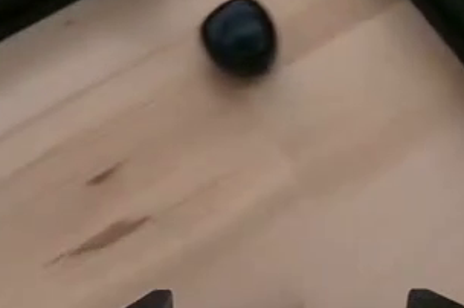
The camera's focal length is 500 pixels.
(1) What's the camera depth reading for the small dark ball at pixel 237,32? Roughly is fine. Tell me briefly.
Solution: Looks like 162 mm.
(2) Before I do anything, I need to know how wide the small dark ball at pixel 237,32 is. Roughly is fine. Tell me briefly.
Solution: 24 mm, roughly.
